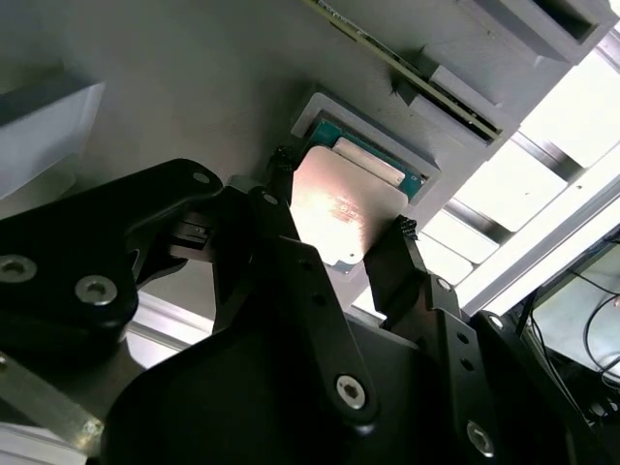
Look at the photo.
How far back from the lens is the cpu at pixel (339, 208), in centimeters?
14.3 cm

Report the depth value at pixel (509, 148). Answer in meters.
0.159 m

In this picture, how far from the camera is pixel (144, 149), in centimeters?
15.6 cm

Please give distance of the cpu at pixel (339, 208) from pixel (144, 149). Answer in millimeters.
83 mm

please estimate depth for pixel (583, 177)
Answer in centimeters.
16.6 cm

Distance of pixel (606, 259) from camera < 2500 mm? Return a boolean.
True

